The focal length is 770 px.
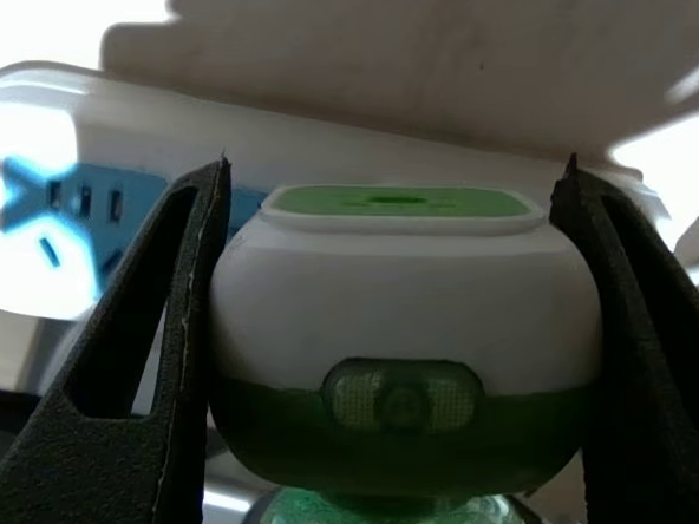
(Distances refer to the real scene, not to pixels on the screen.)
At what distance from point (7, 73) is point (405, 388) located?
5.47 inches

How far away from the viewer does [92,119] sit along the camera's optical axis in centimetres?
16.9

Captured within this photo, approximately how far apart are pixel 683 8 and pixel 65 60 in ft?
0.482

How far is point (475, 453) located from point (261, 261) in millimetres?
32

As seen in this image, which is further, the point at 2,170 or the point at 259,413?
the point at 2,170

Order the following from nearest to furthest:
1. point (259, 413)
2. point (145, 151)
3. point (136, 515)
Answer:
point (136, 515) → point (259, 413) → point (145, 151)

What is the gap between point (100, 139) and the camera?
170 millimetres

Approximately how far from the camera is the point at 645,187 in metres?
0.206

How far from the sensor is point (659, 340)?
8.6 centimetres

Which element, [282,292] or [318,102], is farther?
[318,102]

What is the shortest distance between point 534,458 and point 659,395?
0.054ft

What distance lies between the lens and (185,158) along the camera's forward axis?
171 mm

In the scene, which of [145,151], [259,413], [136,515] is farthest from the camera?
[145,151]

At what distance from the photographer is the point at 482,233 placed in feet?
0.299

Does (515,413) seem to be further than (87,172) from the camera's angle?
No

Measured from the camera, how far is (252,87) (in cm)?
18.4

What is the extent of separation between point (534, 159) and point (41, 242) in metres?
0.122

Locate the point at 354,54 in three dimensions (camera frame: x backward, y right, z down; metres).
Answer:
(-0.181, 0.001, -0.049)

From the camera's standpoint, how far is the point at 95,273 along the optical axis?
0.180 meters

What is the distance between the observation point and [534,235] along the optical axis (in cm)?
9.3

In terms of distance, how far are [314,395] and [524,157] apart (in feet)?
0.417

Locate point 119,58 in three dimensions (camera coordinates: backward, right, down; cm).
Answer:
(-17.7, -5.4, -4.8)

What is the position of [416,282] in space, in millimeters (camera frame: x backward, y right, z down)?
(-85, 7, 2)
